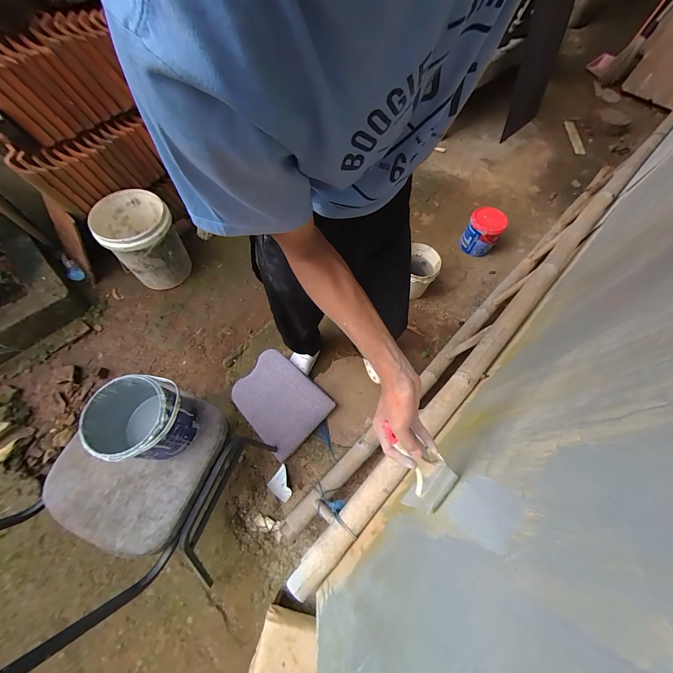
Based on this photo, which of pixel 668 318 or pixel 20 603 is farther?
pixel 20 603

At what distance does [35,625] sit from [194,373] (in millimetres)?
887

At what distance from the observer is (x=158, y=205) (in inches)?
55.10

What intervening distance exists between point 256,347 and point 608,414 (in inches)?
49.61

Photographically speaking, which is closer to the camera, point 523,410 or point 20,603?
point 523,410

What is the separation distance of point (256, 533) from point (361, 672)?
0.91 metres

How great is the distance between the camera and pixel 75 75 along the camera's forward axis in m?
1.06

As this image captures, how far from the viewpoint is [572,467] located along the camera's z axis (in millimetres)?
292

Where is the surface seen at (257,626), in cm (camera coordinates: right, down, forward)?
(-25.5, 93.4, 96.2)

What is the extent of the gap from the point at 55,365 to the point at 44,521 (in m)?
0.61

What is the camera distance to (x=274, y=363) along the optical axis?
4.147 feet

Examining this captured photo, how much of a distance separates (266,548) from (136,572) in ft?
1.41

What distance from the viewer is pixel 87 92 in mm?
1115

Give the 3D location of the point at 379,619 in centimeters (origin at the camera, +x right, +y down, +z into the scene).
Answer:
(5.5, 36.2, 38.2)

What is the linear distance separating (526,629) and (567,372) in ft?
1.20

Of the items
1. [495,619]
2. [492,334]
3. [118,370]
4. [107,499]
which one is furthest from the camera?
[118,370]

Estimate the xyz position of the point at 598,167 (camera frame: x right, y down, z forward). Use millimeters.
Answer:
(1774, -1146, 2020)

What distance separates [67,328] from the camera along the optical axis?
1356mm

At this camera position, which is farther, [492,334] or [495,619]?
[492,334]

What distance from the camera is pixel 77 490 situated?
75.8cm

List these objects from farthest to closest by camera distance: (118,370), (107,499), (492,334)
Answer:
(118,370) → (492,334) → (107,499)

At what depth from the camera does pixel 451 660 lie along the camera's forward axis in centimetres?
24.0

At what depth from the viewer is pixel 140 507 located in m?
0.74
